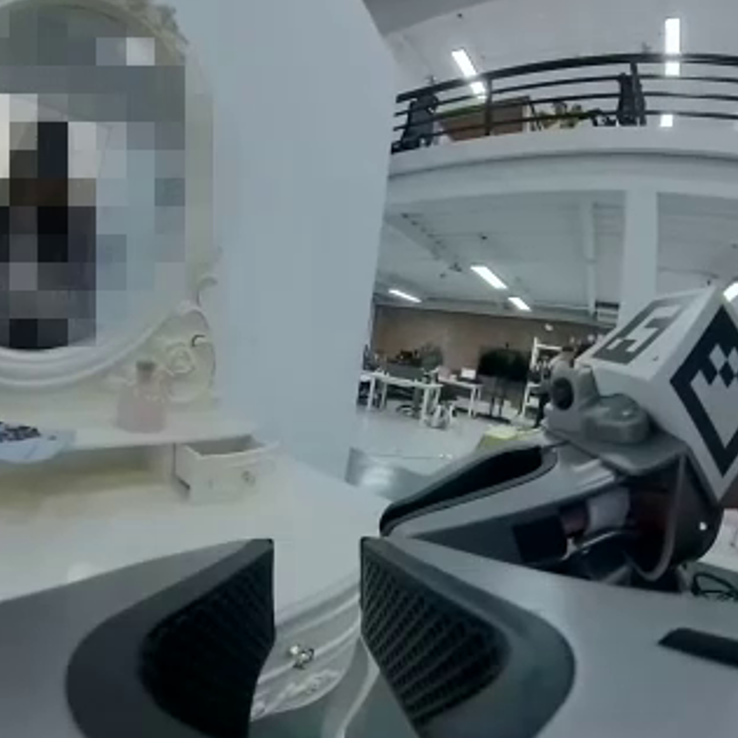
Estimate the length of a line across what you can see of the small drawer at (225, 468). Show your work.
Physical size ≈ 14.9 cm
Edge pixels: (177, 476), (272, 462)
Size in pixels = √((272 − 177)² + (476 − 462)²) = 96 px
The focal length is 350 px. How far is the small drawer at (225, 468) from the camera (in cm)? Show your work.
Distance from the camera = focal length × physical size / size in pixels = 350 × 14.9 / 96 = 54.3 cm
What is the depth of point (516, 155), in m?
2.36
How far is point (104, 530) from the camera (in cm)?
37.1
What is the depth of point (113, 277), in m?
0.53
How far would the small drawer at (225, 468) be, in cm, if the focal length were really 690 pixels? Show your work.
Distance from the camera = focal length × physical size / size in pixels = 690 × 14.9 / 96 = 107.1 cm
